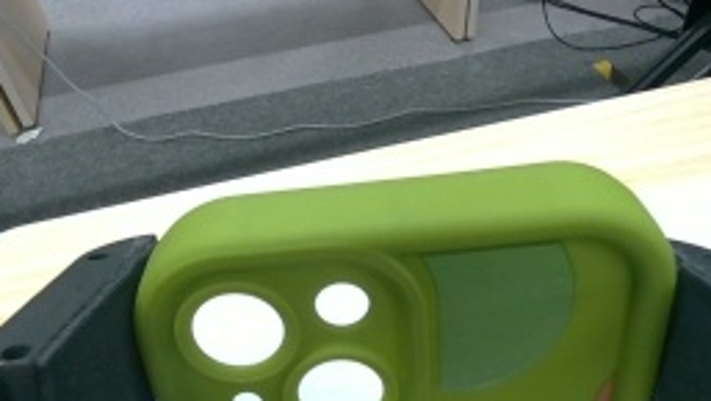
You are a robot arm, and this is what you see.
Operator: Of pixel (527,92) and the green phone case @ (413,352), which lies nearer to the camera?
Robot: The green phone case @ (413,352)
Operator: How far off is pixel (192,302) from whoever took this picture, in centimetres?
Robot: 7.3 centimetres
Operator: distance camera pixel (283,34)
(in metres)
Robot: 1.839 metres
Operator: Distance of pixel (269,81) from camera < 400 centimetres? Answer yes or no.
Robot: Yes
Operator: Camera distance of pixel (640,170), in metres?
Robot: 0.337 metres
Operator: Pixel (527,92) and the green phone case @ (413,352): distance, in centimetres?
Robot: 154.9 centimetres
